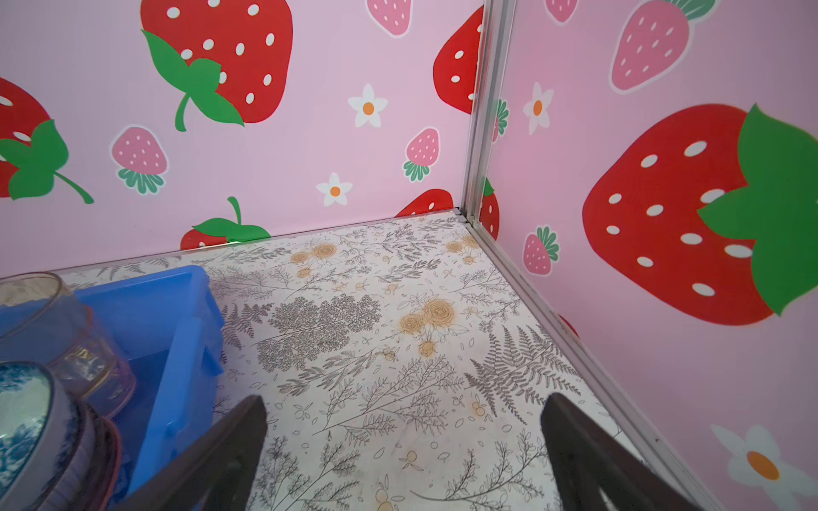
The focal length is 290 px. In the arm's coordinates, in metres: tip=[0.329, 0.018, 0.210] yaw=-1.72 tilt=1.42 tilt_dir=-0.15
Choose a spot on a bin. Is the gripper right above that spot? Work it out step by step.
Bin: at (177, 331)
Where the gripper would land: below the image
Gap right in the image ≈ -0.191 m
Gap up in the image ≈ 0.115 m
Image right, in the arm's axes = (cos(yaw), sin(yaw)) = (cos(-1.72), sin(-1.72)) = (-0.149, -0.989)
Image up, in the arm's axes = (-sin(yaw), cos(yaw)) = (0.989, -0.149)
Move = gap right × image right + gap up × image up = -0.191 × (-0.149, -0.989) + 0.115 × (0.989, -0.149) = (0.142, 0.172) m
Target = tip + move = (0.329, 0.018) + (0.142, 0.172) = (0.471, 0.190) m
Distance to move = √(0.142² + 0.172²) = 0.223 m
Lined up (within 0.02 m)? 0.223 ≥ 0.02, so no
